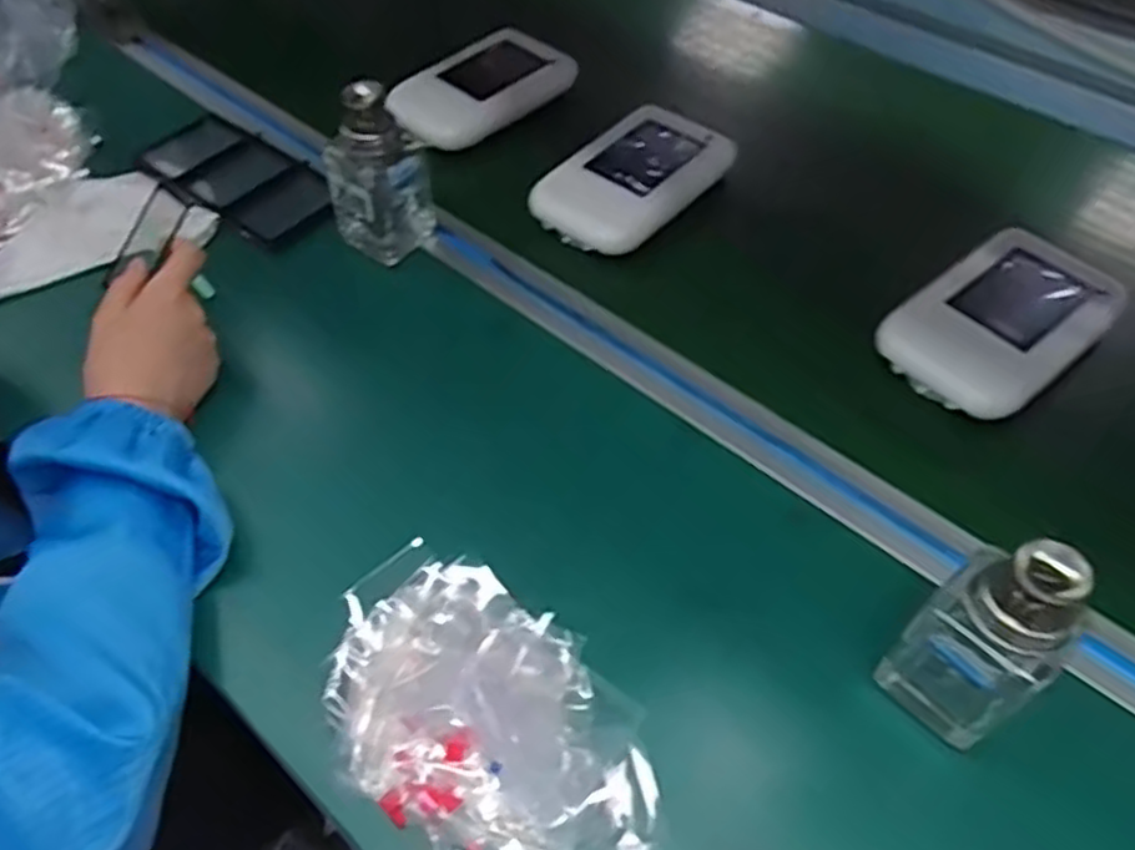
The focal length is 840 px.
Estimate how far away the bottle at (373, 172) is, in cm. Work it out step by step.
Opposite edges: (355, 80), (396, 265)
True span ≈ 13.4 cm
Span in the image = √((396 - 355)² + (265 - 80)²) = 189 px
Depth = focal length · true span / span in the image = 840 · 13.4 / 189 = 59.6 cm
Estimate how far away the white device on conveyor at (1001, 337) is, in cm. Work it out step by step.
Opposite edges: (919, 394), (1074, 256)
True span ≈ 13.3 cm
Span in the image = √((1074 - 919)² + (394 - 256)²) = 208 px
Depth = focal length · true span / span in the image = 840 · 13.3 / 208 = 53.7 cm
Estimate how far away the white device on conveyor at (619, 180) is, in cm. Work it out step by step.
Opposite edges: (562, 242), (709, 128)
True span ≈ 14.3 cm
Span in the image = √((709 - 562)² + (242 - 128)²) = 186 px
Depth = focal length · true span / span in the image = 840 · 14.3 / 186 = 64.6 cm
